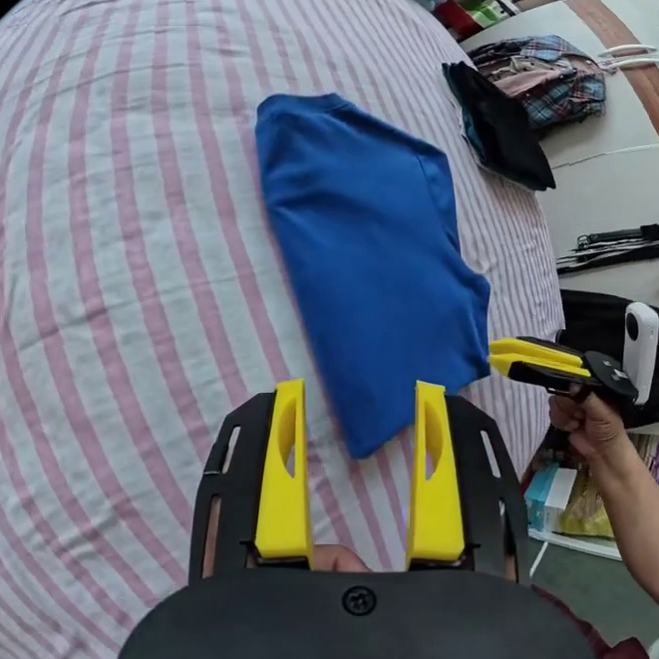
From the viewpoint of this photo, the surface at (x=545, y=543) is 124 cm away.
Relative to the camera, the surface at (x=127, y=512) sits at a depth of 15 cm.
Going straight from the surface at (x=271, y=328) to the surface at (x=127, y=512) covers 19 cm.
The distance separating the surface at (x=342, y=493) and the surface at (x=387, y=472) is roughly 6 cm.
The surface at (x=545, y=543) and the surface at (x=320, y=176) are 249 cm apart.
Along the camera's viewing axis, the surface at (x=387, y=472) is 28 cm out.
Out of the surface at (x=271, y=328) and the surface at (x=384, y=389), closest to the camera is the surface at (x=271, y=328).
